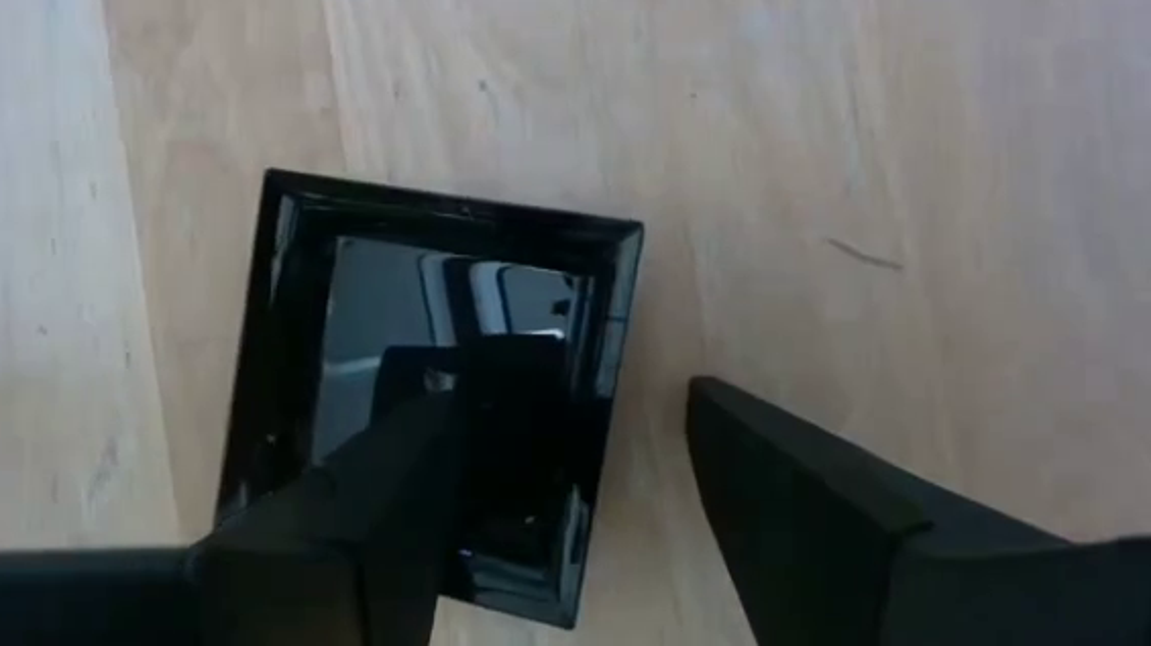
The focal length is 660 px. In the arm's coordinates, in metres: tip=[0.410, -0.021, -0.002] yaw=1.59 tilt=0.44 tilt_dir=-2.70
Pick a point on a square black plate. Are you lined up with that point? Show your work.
Square black plate: at (390, 304)
Where the gripper would land: (565, 400)
Offset right in the image ≈ -0.029 m
Offset up in the image ≈ 0.017 m
Image right, in the arm's axes = (cos(yaw), sin(yaw)) = (cos(1.59), sin(1.59)) = (-0.019, 1.000)
Image up, in the arm's axes = (-sin(yaw), cos(yaw)) = (-1.000, -0.019)
Move = offset right × image right + offset up × image up = -0.029 × (-0.019, 1.000) + 0.017 × (-1.000, -0.019) = (-0.016, -0.029) m
New position = tip + move = (0.410, -0.021) + (-0.016, -0.029) = (0.394, -0.050) m
Length of the move = √((-0.016)² + (-0.029)²) = 0.033 m
Lined up (within 0.02 m)? 0.033 ≥ 0.02, so no
